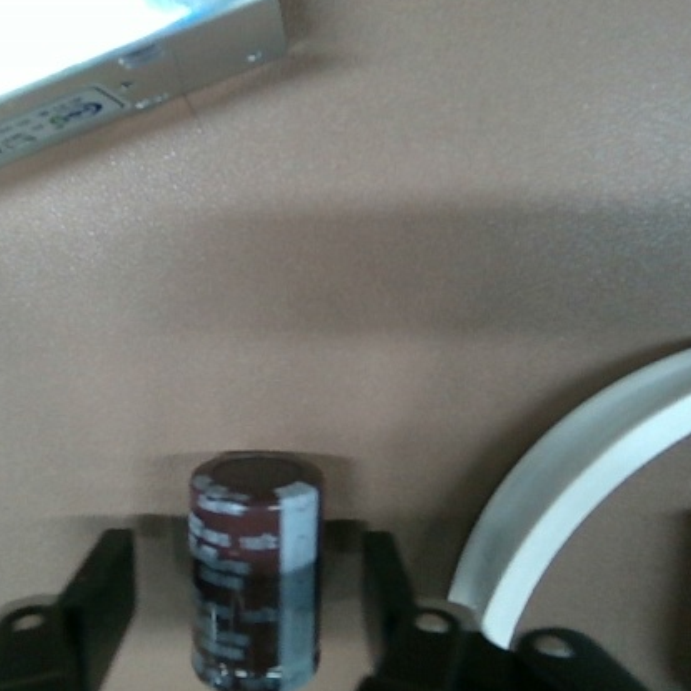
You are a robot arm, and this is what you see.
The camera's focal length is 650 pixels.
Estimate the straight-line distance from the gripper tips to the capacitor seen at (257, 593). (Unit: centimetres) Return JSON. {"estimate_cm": 3.9}
